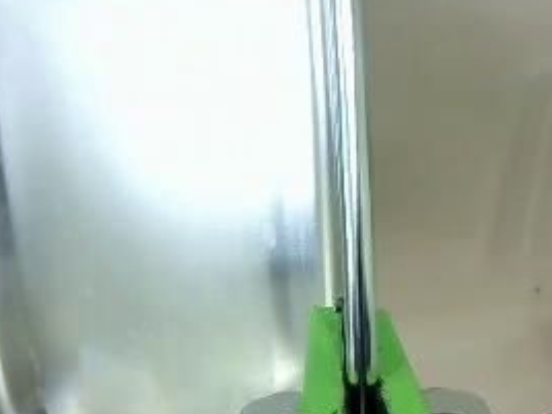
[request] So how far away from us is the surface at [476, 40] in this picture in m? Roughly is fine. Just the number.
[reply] 0.30
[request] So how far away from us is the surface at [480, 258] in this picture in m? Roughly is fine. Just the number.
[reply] 0.33
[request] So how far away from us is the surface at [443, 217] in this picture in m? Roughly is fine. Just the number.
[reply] 0.33
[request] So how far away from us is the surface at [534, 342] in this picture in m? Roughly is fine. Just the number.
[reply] 0.34
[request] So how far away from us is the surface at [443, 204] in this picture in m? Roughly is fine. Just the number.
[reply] 0.33
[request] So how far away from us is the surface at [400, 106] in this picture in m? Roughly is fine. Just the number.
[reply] 0.32
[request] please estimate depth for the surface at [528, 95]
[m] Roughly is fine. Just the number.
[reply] 0.31
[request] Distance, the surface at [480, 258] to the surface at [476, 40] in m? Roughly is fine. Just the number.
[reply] 0.10
